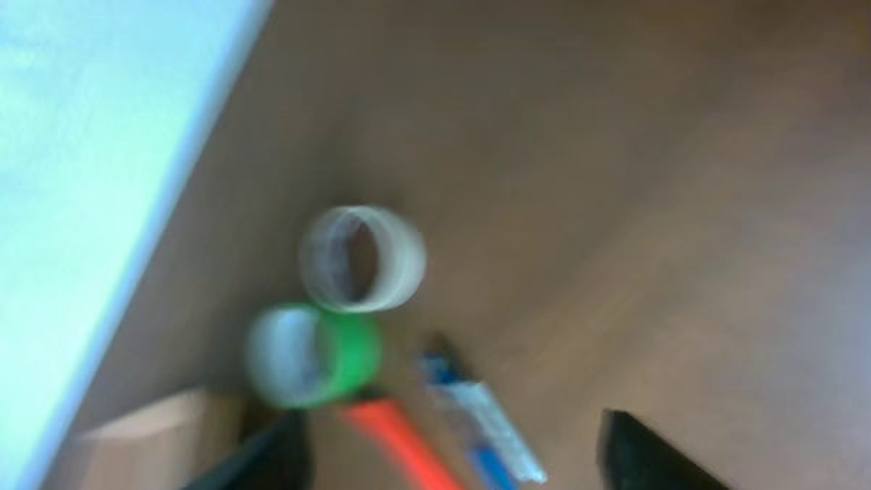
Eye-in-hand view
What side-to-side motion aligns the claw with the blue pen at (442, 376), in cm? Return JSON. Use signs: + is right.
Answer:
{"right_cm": -1.5}
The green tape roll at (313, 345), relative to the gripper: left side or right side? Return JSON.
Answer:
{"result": "left"}
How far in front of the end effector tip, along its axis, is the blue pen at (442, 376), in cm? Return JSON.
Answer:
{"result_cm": 24.0}
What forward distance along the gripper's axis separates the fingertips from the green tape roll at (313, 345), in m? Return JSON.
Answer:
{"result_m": 0.303}
